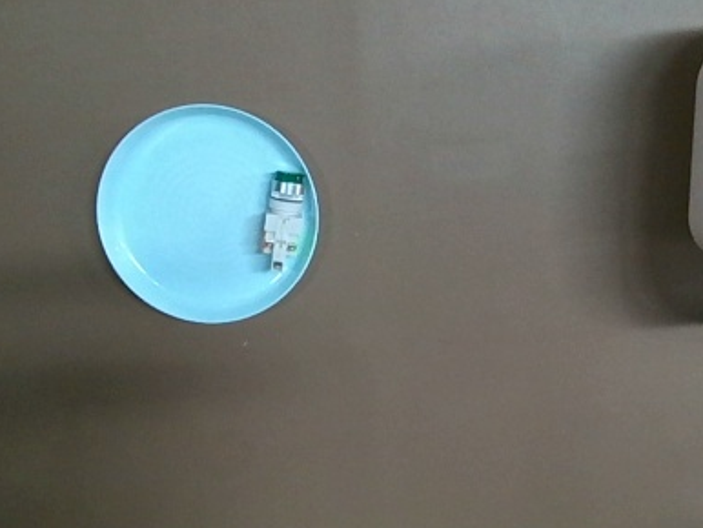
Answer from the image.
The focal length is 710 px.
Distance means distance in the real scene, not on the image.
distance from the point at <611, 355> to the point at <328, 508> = 30.4 cm
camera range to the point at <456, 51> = 58.7 cm
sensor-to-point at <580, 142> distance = 60.7 cm
